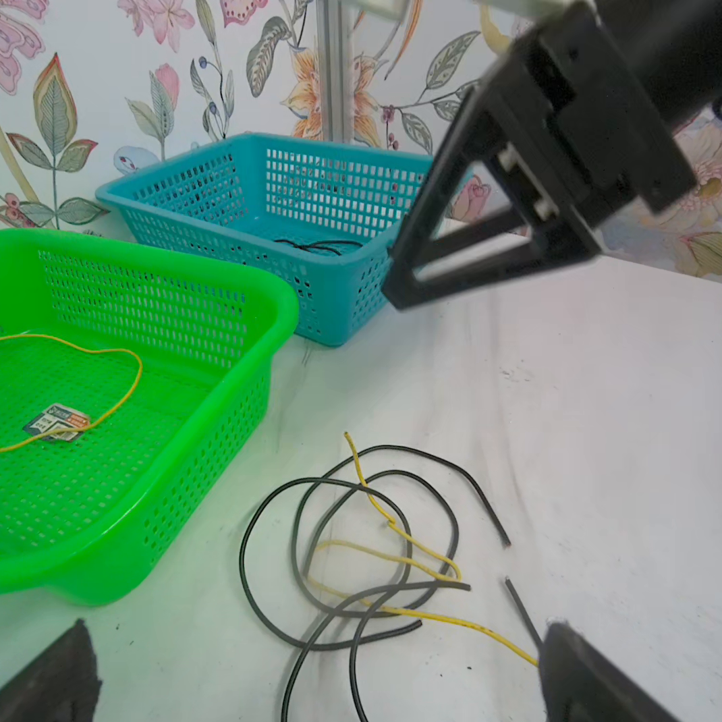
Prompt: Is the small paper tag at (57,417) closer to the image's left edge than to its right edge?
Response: Yes

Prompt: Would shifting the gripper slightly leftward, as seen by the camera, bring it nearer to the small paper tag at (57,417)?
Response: Yes

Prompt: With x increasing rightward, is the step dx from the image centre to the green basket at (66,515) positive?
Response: No

